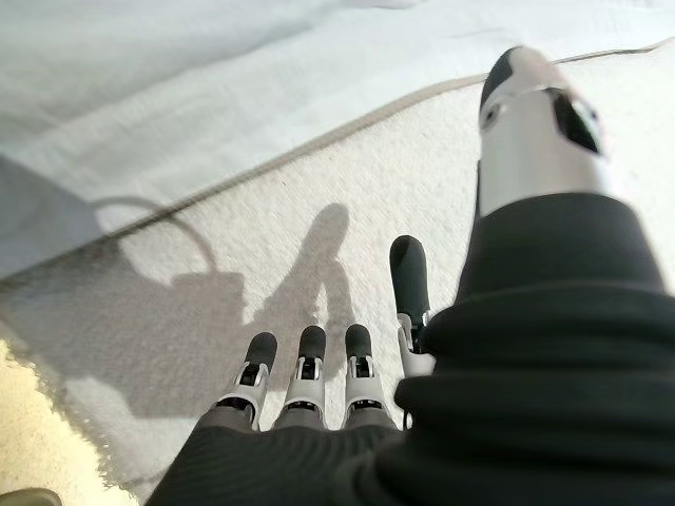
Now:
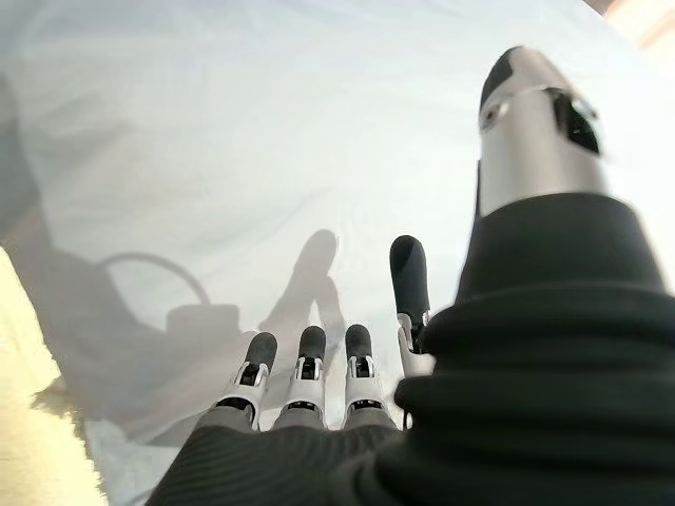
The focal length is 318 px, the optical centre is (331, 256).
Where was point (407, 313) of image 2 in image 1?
on the gripper
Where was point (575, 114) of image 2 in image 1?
on the gripper
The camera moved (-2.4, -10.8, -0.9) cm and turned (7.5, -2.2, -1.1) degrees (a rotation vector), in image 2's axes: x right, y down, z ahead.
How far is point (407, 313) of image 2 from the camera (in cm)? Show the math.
Match in image 1: it moves with the camera, so can't triangulate
Depth ≈ 11.1 cm
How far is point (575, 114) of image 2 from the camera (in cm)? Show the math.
Match in image 1: it moves with the camera, so can't triangulate
Depth ≈ 5.4 cm
